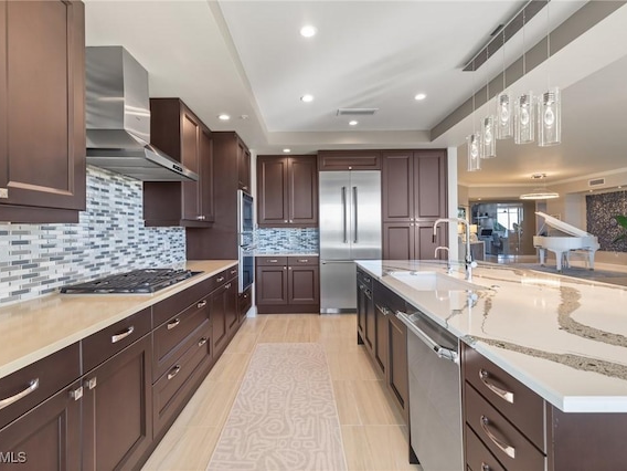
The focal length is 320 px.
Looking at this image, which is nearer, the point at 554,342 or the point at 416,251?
the point at 554,342

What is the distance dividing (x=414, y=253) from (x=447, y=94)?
2338mm

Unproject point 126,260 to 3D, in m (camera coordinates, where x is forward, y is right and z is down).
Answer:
(2.53, -1.52, 0.20)

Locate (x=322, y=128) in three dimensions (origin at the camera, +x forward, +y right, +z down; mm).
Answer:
(4437, 122, -1481)

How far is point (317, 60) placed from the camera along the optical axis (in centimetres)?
265

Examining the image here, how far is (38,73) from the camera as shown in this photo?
1.25 metres

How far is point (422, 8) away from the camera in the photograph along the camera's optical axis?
2.05 meters

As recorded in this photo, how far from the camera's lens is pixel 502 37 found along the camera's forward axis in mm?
2342

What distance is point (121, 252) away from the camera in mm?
2472

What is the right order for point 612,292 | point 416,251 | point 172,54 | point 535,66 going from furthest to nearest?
point 416,251 → point 535,66 → point 172,54 → point 612,292

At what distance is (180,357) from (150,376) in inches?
16.4

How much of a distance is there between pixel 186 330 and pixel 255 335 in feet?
5.76

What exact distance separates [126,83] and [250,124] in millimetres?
1680

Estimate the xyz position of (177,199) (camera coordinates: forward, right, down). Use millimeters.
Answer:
(2882, -1257, -329)

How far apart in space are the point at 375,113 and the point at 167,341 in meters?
3.33

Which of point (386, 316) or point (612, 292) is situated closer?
point (612, 292)

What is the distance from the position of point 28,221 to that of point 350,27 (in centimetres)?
220

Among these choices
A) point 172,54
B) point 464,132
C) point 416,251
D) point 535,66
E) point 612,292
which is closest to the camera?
point 612,292

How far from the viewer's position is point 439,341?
126 cm

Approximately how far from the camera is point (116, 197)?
2416 mm

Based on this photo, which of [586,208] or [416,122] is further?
[586,208]

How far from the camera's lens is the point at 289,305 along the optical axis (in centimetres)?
485

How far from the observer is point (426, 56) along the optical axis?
2.63 m
